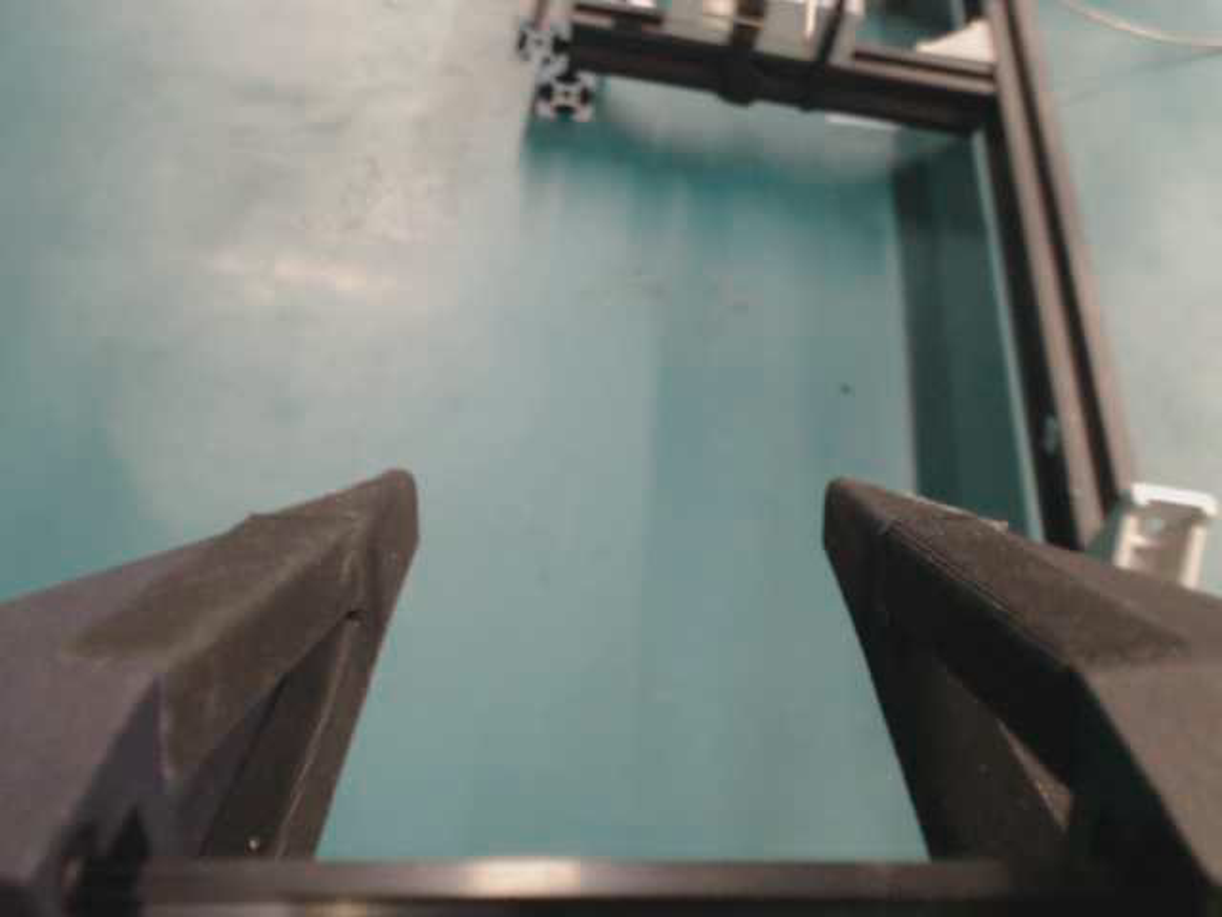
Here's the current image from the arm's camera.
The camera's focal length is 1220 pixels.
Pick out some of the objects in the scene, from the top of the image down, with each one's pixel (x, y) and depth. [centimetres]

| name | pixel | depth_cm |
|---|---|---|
| black aluminum frame | [1077, 436] | 31.8 |
| silver metal bracket | [1159, 532] | 28.0 |

